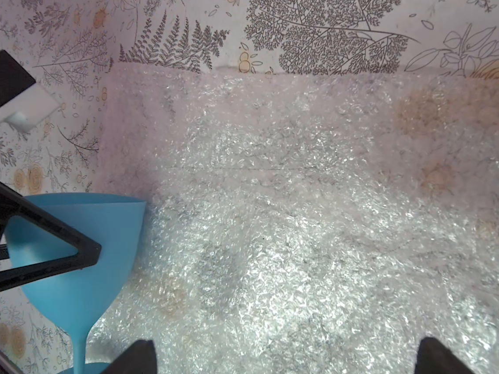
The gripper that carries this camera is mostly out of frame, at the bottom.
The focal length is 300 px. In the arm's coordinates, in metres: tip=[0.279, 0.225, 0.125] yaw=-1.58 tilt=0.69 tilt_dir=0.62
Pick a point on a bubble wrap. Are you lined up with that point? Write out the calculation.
Bubble wrap: at (363, 208)
Where the gripper would land if lowered vertically: (360, 286)
Error right in the image ≈ 0.004 m
Error up in the image ≈ 0.048 m
Image right, in the arm's axes = (cos(yaw), sin(yaw)) = (cos(-1.58), sin(-1.58)) = (-0.009, -1.000)
Image up, in the arm's axes = (-sin(yaw), cos(yaw)) = (1.000, -0.009)
Move = error right × image right + error up × image up = 0.004 × (-0.009, -1.000) + 0.048 × (1.000, -0.009) = (0.048, -0.004) m
New position = tip + move = (0.279, 0.225) + (0.048, -0.004) = (0.327, 0.221) m
Length of the move = √(0.048² + (-0.004)²) = 0.048 m
Lined up (within 0.02 m)? 0.048 ≥ 0.02, so no
